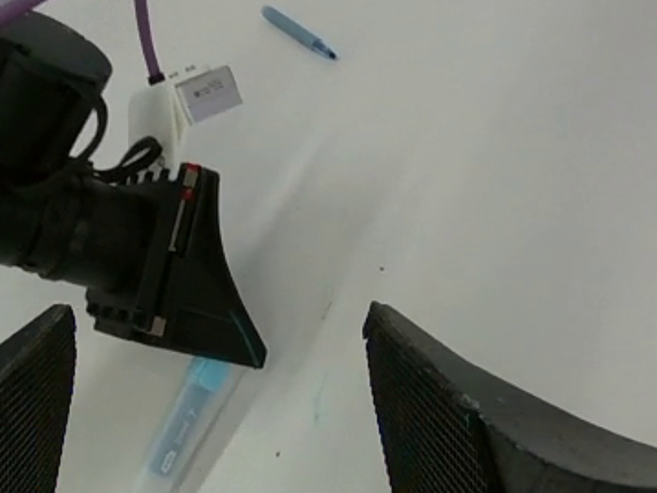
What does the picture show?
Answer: A black robot gripper is over a white surface with two blue pens or markers on it, and dark textured gripper fingers show at the lower edges.
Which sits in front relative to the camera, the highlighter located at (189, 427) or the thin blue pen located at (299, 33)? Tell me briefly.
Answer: The closer one is the highlighter.
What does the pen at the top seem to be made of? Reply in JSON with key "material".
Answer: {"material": "plastic"}
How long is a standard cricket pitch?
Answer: 22 yards, about 20 metres
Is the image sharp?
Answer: No, slightly soft and grainy
